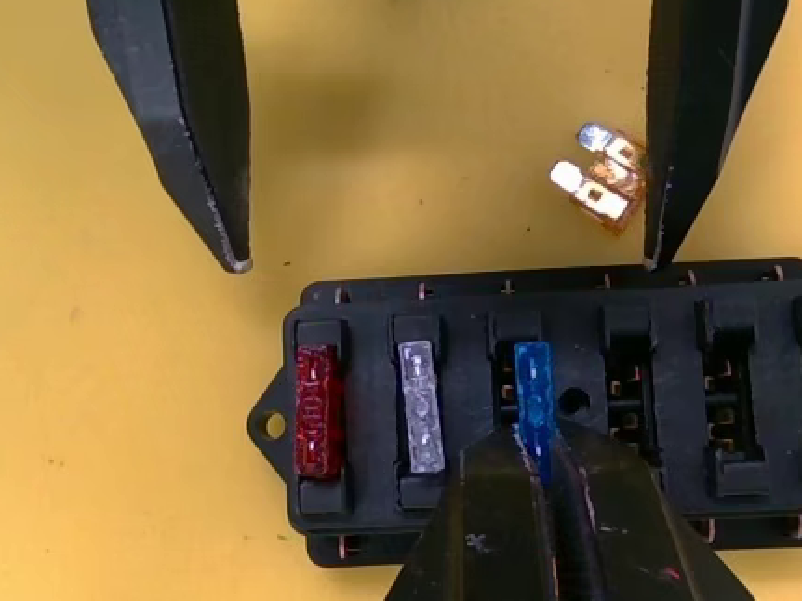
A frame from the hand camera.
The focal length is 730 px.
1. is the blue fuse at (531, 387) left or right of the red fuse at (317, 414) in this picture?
right
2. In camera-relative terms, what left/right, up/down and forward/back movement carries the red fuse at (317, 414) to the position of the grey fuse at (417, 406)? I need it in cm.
right 1.5 centimeters, then up 0.1 centimeters, then forward 0.0 centimeters
